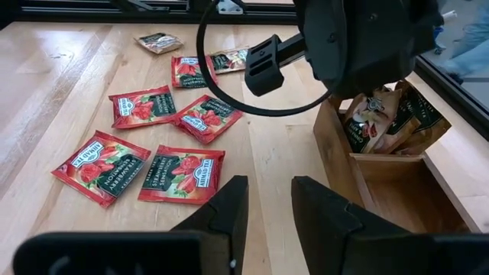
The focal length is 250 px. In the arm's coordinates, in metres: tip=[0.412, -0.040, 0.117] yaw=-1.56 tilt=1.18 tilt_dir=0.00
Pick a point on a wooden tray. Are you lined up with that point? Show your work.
Wooden tray: pixel (387, 182)
Spot straight below the gripper: (254, 273)
Gap right in the picture ≈ 0.133 m
Gap up in the picture ≈ 0.080 m
Picture right, in the arm's axes = (cos(yaw), sin(yaw)) = (cos(-1.56), sin(-1.56)) = (0.011, -1.000)
Picture up, in the arm's axes = (-sin(yaw), cos(yaw)) = (1.000, 0.011)
Move = gap right × picture right + gap up × picture up = 0.133 × (0.011, -1.000) + 0.080 × (1.000, 0.011) = (0.081, -0.132) m
Goal = tip + move = (0.412, -0.040) + (0.081, -0.132) = (0.493, -0.172) m
Length of the move = √(0.081² + (-0.132)²) = 0.155 m
Lined up (within 0.02 m)? 0.155 ≥ 0.02, so no
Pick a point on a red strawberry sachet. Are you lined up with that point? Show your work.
Red strawberry sachet: pixel (99, 171)
Spot straight below the gripper: (254, 273)
Gap right in the picture ≈ -0.149 m
Gap up in the picture ≈ 0.084 m
Picture right, in the arm's axes = (cos(yaw), sin(yaw)) = (cos(-1.56), sin(-1.56)) = (0.011, -1.000)
Picture up, in the arm's axes = (-sin(yaw), cos(yaw)) = (1.000, 0.011)
Move = gap right × picture right + gap up × picture up = -0.149 × (0.011, -1.000) + 0.084 × (1.000, 0.011) = (0.082, 0.150) m
Goal = tip + move = (0.412, -0.040) + (0.082, 0.150) = (0.494, 0.110) m
Length of the move = √(0.082² + 0.150²) = 0.171 m
Lined up (within 0.02 m)? 0.171 ≥ 0.02, so no
